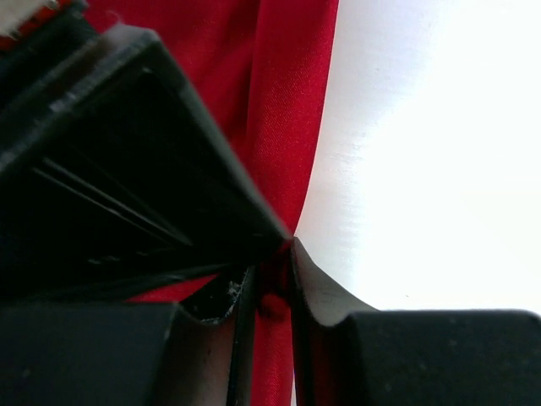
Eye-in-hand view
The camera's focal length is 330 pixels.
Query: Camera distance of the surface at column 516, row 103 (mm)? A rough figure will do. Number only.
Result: 137
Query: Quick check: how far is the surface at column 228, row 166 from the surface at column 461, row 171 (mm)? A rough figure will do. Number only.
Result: 111
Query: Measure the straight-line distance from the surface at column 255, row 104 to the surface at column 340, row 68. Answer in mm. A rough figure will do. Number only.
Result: 41
